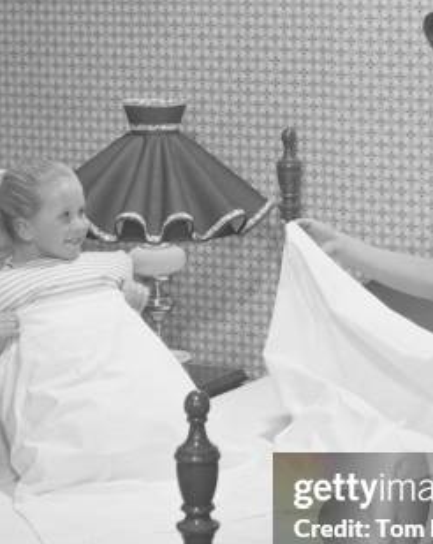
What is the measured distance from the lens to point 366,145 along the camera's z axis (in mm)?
4575

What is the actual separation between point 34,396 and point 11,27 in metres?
1.59

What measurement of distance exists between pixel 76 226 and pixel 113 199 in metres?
0.32

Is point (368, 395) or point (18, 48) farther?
point (18, 48)

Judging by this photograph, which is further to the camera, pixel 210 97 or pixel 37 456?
pixel 210 97

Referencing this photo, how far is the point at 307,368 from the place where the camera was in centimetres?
413

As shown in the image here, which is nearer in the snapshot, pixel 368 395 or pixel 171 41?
pixel 368 395

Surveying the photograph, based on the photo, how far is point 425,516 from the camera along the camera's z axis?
3444mm

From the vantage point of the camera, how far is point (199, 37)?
478 cm

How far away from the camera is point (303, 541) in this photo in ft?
10.9

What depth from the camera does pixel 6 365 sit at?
3.90 metres

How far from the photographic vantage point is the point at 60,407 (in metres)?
3.80

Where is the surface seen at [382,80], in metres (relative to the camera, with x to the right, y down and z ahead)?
(0.43, -0.49, 4.52)

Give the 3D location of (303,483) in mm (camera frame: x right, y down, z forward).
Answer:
(181, 439, 3646)

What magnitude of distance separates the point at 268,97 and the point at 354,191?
1.15ft

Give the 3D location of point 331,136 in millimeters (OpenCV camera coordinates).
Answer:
(302, -355, 4622)

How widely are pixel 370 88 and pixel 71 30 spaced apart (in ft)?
3.07

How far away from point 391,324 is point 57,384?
783mm

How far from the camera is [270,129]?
472 centimetres

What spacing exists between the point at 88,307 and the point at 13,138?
4.11 ft

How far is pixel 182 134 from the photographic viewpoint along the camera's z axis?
449 centimetres
